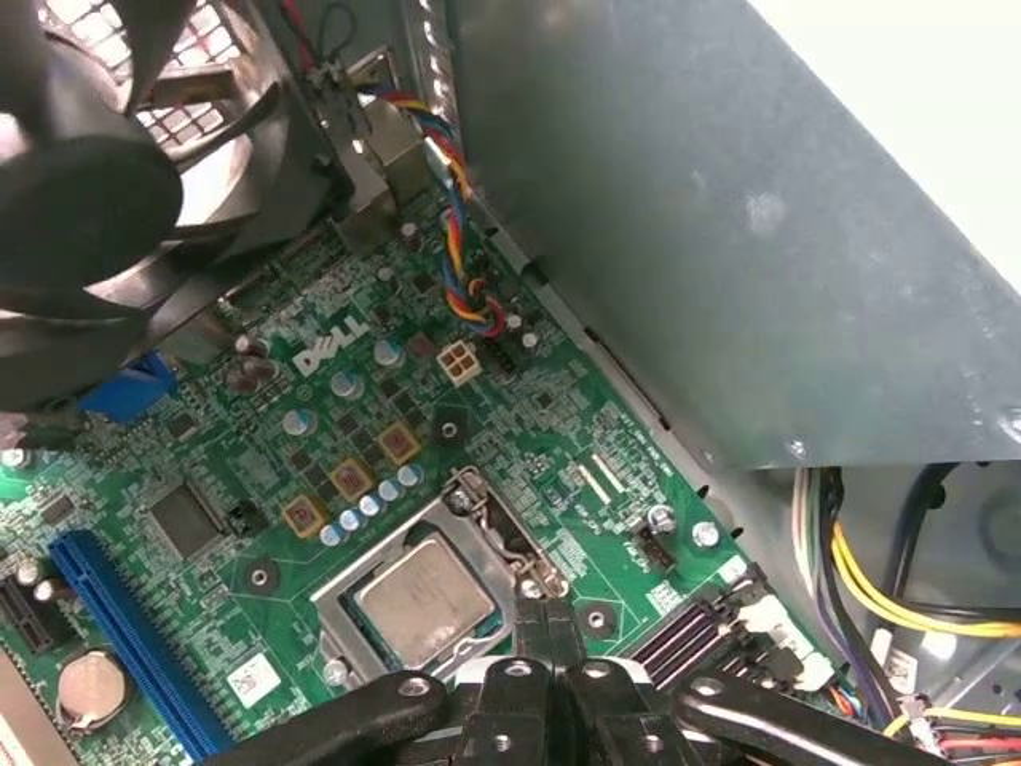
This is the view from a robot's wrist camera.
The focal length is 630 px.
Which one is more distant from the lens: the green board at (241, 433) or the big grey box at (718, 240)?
The green board
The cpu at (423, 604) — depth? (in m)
0.190m
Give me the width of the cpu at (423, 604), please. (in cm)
3.2cm
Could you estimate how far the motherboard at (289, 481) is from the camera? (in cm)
20.0cm
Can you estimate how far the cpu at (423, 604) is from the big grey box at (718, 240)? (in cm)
13.7cm
